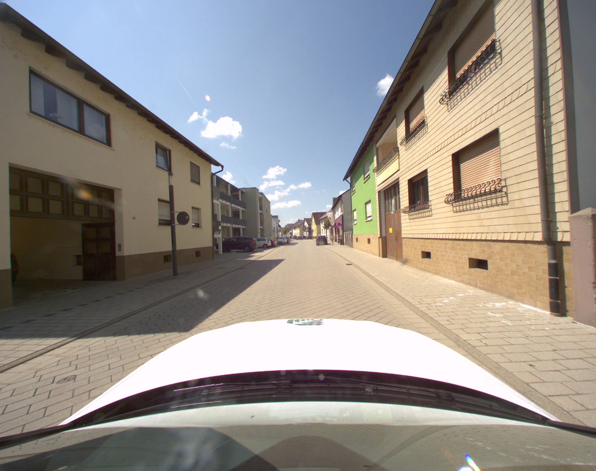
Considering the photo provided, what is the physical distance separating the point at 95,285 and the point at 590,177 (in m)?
13.3

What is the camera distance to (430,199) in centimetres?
739

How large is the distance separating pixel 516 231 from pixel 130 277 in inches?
486

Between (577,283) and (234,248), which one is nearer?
(577,283)

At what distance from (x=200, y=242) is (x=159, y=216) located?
3.86 m

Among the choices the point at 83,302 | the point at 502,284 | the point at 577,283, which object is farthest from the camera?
the point at 83,302

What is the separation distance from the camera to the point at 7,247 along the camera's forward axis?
18.3 ft

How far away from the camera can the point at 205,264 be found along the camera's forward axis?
14047mm

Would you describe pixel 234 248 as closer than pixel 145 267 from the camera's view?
No

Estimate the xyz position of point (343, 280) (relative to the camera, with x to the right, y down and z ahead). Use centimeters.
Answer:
(142, 155, 758)

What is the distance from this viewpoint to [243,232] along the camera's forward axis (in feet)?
130

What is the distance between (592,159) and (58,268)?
53.1 feet

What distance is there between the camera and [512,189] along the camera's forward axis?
4.40 m

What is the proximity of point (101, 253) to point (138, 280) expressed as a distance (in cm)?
179

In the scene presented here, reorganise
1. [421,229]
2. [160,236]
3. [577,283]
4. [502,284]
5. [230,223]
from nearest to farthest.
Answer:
[577,283]
[502,284]
[421,229]
[160,236]
[230,223]

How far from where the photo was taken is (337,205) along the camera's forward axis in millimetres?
35939

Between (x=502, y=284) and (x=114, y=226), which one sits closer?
(x=502, y=284)

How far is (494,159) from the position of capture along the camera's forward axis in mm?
4982

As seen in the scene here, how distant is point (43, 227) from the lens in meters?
9.52

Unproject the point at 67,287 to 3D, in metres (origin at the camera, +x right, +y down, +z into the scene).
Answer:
(-8.29, 1.87, 7.87)

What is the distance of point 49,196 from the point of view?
6.75 metres

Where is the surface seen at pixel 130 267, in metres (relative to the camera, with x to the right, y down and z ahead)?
(-7.07, 1.36, 9.19)

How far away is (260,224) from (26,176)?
3553 cm
